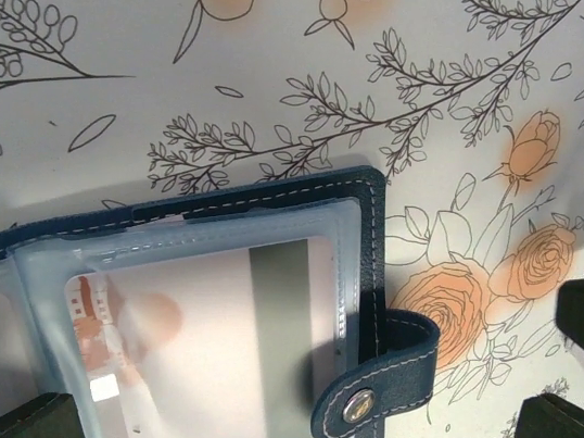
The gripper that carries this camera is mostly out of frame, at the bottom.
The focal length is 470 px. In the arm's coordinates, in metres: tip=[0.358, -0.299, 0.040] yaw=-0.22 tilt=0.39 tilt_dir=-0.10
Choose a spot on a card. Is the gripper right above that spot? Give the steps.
Card: pixel (199, 348)
Where the gripper would land: (274, 373)
Gap right in the picture: about -0.016 m
Gap up in the picture: about 0.010 m
Picture right, in the arm's axes = (cos(yaw), sin(yaw)) = (cos(-0.22), sin(-0.22)) = (0.976, -0.218)
Picture up, in the arm's axes = (-sin(yaw), cos(yaw)) = (0.218, 0.976)
Move = gap right * picture right + gap up * picture up = -0.016 * (0.976, -0.218) + 0.010 * (0.218, 0.976) = (-0.013, 0.013) m
Target = tip + move = (0.358, -0.299) + (-0.013, 0.013) = (0.345, -0.286) m
Distance to move = sqrt((-0.013)^2 + 0.013^2) = 0.018 m
Lined up (within 0.02 m)? 0.018 < 0.02, so yes
